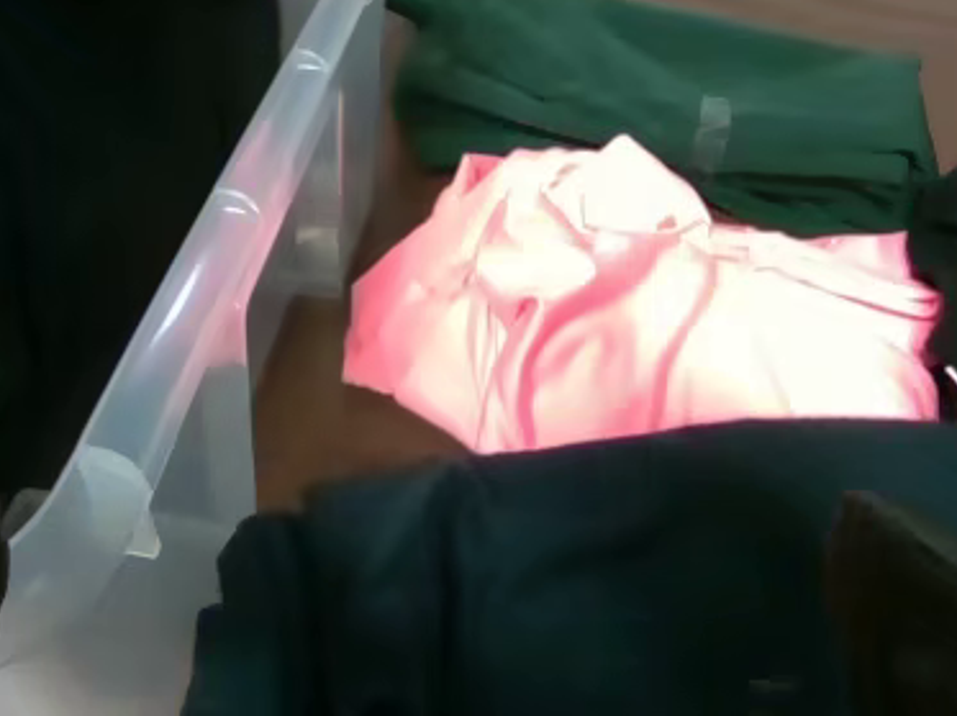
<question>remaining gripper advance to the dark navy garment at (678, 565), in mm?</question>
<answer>67</answer>
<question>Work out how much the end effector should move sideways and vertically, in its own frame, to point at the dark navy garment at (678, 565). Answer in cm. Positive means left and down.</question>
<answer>(-5.9, 6.9)</answer>
